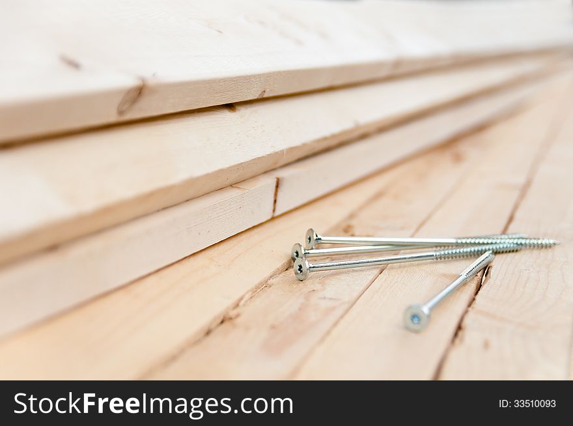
Judging from the image, how far is the screw shank at x=372, y=262 from the long screw at x=425, y=241? Roughly is fine.
4 centimeters.
Judging from the image, how far is the spot at x=238, y=94 from the spot at x=379, y=302? Roughly is fine.
12 centimeters.
Judging from the image, how far is the spot at x=193, y=233 from the spot at x=219, y=311? Roughly is fine.
5 centimeters.
What distance is the screw shank at x=372, y=262 from the camera at? Roughly is fine.
38 centimeters.
I'd like the distance from the camera to the long screw at x=425, y=241. Roughly is fine.
40 centimeters.
what is distance of the spot at x=238, y=94 to the camera
Roughly is fine.
38 centimeters.
what is distance of the spot at x=193, y=233 to the camera
Roughly is fine.
37 centimeters.
